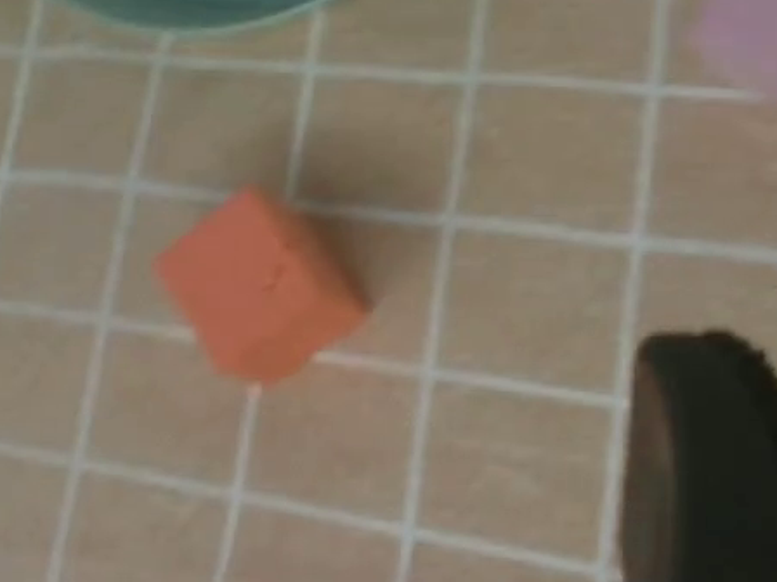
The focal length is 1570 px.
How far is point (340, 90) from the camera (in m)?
0.436
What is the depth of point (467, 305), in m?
0.402
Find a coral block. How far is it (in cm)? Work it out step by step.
Pixel: (264, 293)
Edge pixels: (204, 220), (309, 358)
Apparent size = sqrt((309 - 204)^2 + (358 - 220)^2) = 173 px
Physical size ≈ 4.5 cm
Depth = focal length * physical size / apparent size = 1570 * 4.5 / 173 = 40.8 cm
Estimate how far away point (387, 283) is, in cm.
41.3
